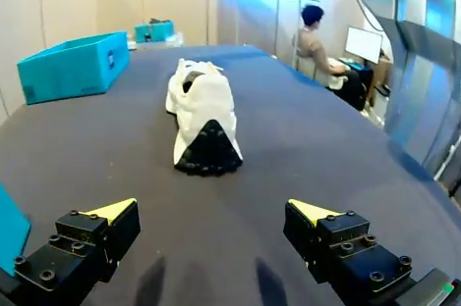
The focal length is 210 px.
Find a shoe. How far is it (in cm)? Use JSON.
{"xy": [201, 102], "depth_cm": 22.2}
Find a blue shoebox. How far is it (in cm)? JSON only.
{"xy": [79, 68], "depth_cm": 45.0}
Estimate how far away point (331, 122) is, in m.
0.39
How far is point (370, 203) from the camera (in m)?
0.20
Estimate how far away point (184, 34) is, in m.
2.30
